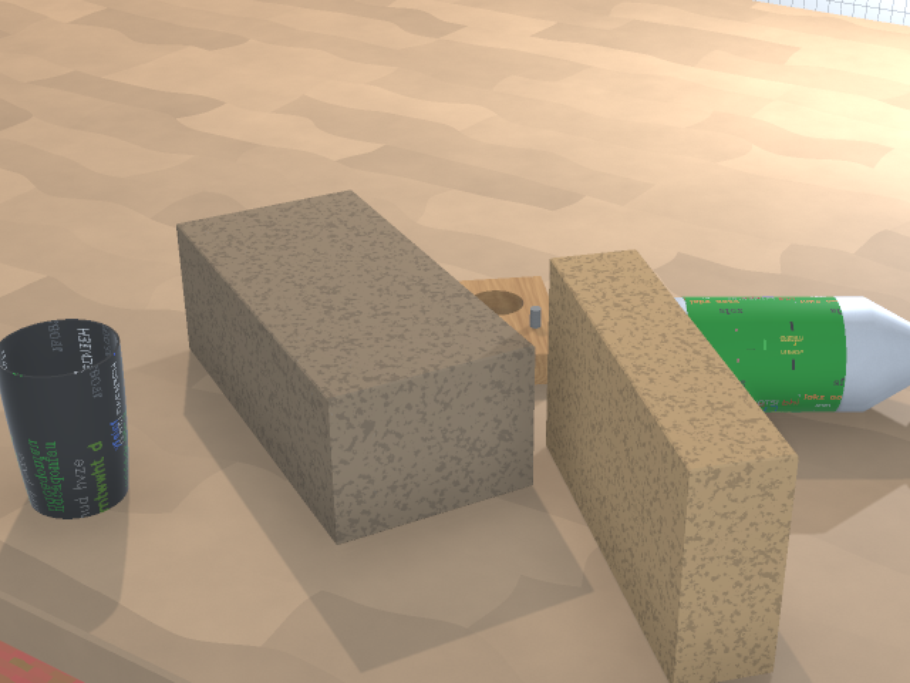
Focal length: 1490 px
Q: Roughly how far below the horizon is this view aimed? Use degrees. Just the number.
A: 28
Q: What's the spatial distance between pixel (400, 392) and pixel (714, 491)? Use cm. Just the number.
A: 16.7
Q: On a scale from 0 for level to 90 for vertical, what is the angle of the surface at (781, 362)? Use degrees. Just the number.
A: 68
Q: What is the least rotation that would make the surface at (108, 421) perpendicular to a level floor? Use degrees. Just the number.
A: 3
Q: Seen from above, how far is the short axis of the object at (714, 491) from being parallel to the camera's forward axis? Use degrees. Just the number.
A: 77
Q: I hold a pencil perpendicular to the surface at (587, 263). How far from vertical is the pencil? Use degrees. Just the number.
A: 0
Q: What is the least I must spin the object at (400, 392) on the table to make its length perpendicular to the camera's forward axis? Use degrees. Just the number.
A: 63
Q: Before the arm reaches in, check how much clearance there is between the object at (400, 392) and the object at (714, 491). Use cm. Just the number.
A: 1.6
